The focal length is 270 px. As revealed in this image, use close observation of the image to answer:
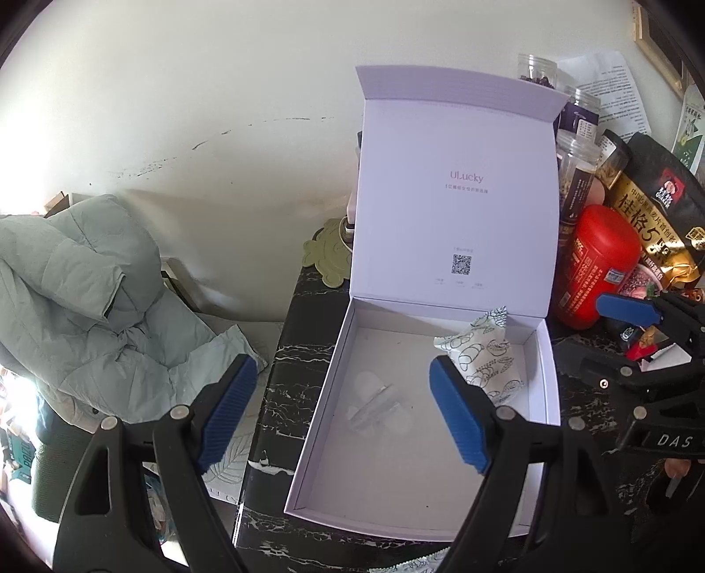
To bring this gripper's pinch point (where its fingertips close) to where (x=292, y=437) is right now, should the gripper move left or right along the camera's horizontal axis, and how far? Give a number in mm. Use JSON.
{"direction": "left", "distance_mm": 53}

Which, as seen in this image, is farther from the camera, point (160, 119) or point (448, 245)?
point (160, 119)

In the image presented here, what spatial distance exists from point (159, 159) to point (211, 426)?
1.892 feet

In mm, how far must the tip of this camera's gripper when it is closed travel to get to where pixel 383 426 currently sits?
160

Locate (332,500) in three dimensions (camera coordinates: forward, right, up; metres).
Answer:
(0.192, -0.011, -0.204)

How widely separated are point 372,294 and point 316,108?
29.1 cm

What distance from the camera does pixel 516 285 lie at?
0.793 feet

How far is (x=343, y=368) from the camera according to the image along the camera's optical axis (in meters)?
0.272

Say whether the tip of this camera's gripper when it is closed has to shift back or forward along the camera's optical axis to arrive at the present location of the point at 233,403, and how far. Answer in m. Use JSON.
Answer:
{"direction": "back", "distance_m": 0.045}

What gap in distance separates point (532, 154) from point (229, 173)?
1.577 feet

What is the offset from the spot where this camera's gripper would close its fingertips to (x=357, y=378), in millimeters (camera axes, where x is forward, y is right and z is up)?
(150, 14, -69)

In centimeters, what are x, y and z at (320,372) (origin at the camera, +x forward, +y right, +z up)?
(29.4, -2.7, -10.2)

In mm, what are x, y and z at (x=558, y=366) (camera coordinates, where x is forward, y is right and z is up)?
(250, 269, -105)

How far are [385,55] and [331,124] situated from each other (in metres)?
0.139

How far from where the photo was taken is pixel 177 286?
0.700 m

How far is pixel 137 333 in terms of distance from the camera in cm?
50.2

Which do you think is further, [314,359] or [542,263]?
[314,359]

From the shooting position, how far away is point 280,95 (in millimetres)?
335

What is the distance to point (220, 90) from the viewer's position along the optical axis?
1.069 ft

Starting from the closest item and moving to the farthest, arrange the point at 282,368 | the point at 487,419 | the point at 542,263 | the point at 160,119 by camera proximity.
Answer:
the point at 487,419 → the point at 542,263 → the point at 282,368 → the point at 160,119

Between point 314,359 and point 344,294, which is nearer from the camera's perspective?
point 314,359

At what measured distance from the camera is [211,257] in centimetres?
61.5

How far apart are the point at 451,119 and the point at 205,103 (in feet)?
1.281

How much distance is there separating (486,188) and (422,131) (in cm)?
9.0

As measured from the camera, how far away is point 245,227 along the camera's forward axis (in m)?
0.535

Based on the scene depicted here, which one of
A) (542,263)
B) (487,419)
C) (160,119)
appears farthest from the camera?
(160,119)

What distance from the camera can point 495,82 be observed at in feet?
0.587
